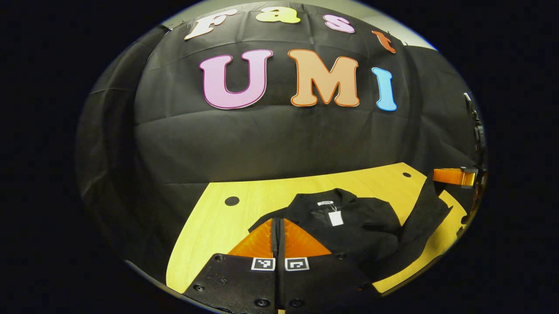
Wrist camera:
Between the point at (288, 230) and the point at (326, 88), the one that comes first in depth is the point at (288, 230).
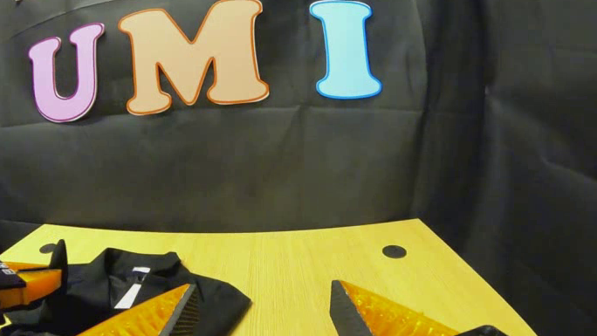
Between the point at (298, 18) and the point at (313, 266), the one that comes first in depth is the point at (313, 266).
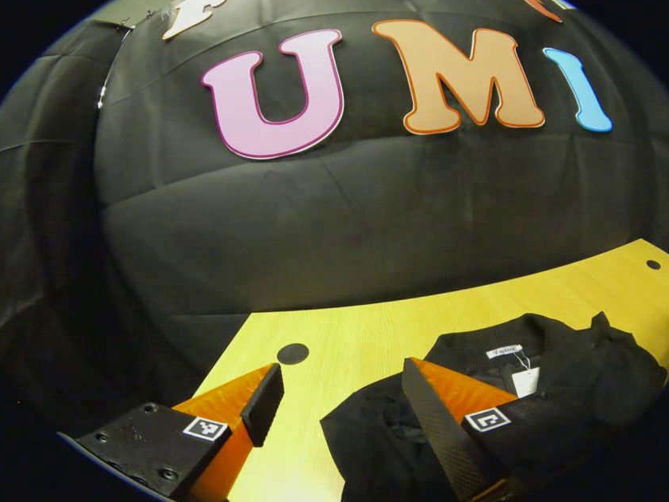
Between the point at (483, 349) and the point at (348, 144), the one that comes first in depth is the point at (483, 349).
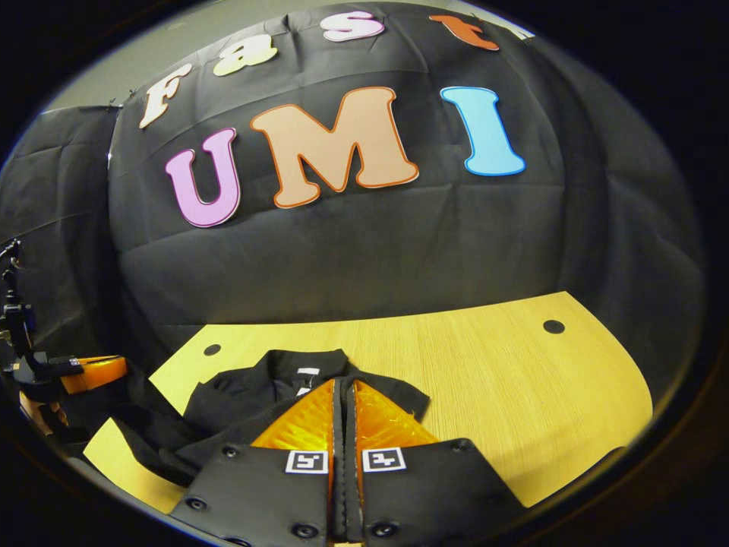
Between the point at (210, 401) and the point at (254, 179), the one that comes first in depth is the point at (210, 401).
